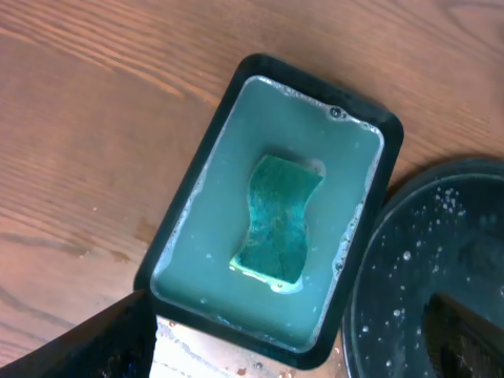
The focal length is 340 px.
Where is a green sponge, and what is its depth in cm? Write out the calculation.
Pixel: (270, 258)
Endpoints: (263, 280), (291, 162)
Size in the image = √((291 - 263)² + (280 - 162)²) = 121 px
Actual size ≈ 11.9 cm
Depth = focal length · actual size / size in the image = 340 · 11.9 / 121 = 33.4 cm
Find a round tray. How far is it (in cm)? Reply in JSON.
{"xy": [489, 237], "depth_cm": 39.7}
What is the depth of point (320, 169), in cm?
37.7
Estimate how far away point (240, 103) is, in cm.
37.5
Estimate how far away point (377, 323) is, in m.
0.357
